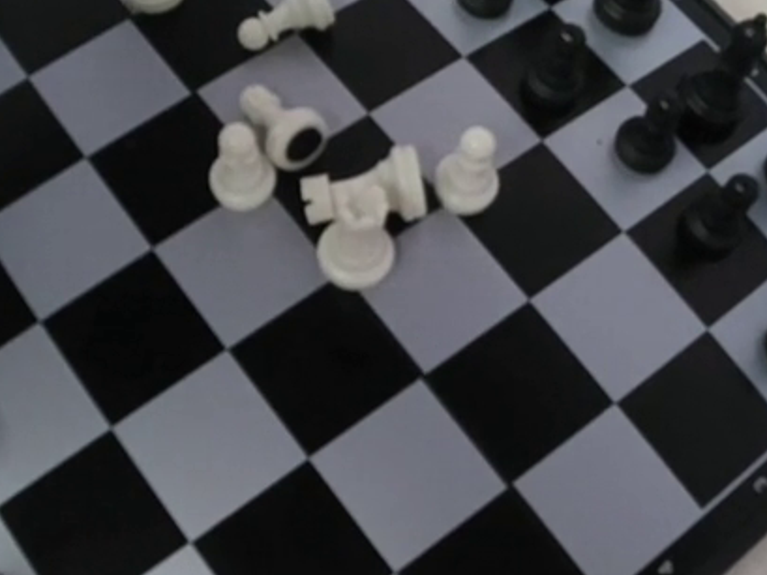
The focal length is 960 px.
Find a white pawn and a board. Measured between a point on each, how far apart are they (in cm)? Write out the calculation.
White pawn: pixel (466, 176), depth: about 22.2 cm
Board: pixel (357, 532), depth: about 20.5 cm
Gap in the image plane: about 8.5 cm
Depth gap = 22.2 - 20.5 = 1.7 cm
Total distance = sqrt(gap in the image plane^2 + depth gap^2) = sqrt(8.5^2 + 1.7^2) = 8.7 cm
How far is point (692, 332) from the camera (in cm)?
22.4
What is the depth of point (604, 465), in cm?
21.2
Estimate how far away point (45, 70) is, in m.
0.24
